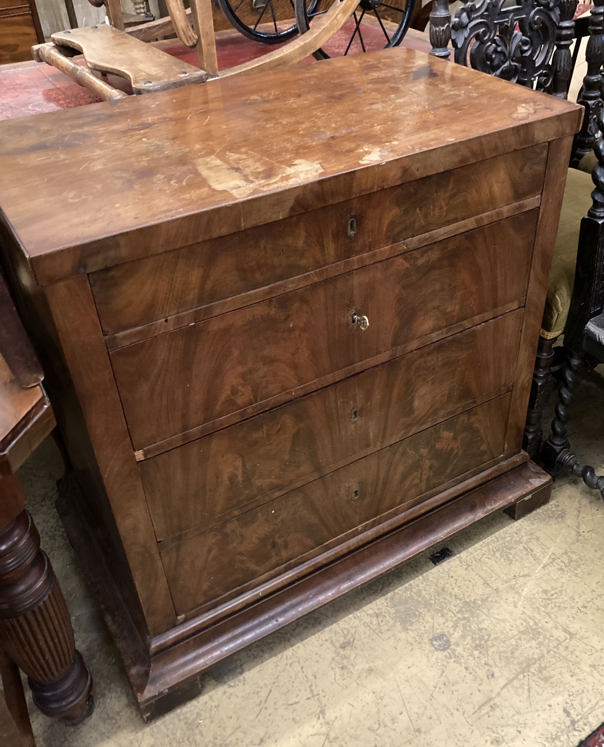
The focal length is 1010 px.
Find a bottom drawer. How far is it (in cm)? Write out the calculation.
Location: (332, 507)
Opposite edges: (170, 588), (505, 421)
Span in pixels = sqrt((505 - 170)^2 + (588 - 421)^2) = 374 px
Actual span: about 70.5 cm
Distance = focal length * actual span / span in pixels = 1010 * 70.5 / 374 = 190.4 cm
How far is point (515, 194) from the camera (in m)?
1.737
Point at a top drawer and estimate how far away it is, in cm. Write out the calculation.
Location: (310, 240)
Opposite edges: (97, 308), (542, 166)
Span in pixels = sqrt((542 - 97)^2 + (308 - 166)^2) = 467 px
Actual span: about 72.5 cm
Distance = focal length * actual span / span in pixels = 1010 * 72.5 / 467 = 156.8 cm
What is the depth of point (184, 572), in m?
1.775
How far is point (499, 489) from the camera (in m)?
2.129
